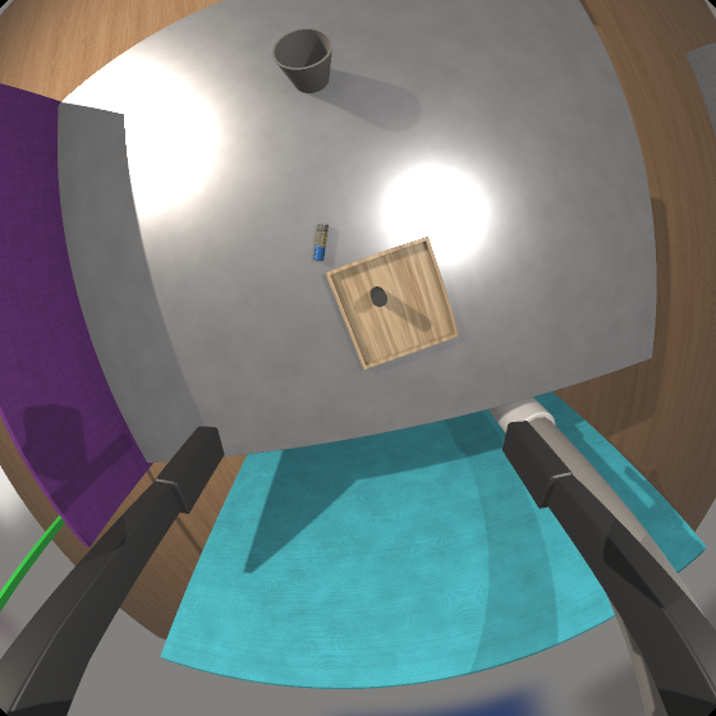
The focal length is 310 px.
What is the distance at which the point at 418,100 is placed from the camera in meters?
0.332

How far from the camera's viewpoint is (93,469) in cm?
39.3

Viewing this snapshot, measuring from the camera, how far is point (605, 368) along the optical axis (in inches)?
18.49

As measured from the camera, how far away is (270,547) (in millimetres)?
645

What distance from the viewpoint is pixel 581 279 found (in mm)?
416

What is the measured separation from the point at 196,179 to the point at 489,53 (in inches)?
19.84

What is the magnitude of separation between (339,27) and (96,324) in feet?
2.168

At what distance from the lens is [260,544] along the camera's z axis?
0.660 m

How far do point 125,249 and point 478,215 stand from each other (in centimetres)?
56.1

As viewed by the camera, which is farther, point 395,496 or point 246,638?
point 395,496

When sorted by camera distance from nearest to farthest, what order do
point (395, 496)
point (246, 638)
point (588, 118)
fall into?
1. point (588, 118)
2. point (246, 638)
3. point (395, 496)

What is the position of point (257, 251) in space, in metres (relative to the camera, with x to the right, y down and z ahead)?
(-0.142, -0.151, 0.409)

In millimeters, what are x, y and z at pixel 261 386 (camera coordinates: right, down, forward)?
(-154, 46, 479)

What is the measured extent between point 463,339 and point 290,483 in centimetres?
69.0

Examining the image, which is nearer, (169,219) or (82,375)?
(169,219)

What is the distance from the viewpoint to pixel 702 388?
1.331 meters

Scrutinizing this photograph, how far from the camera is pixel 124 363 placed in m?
0.467
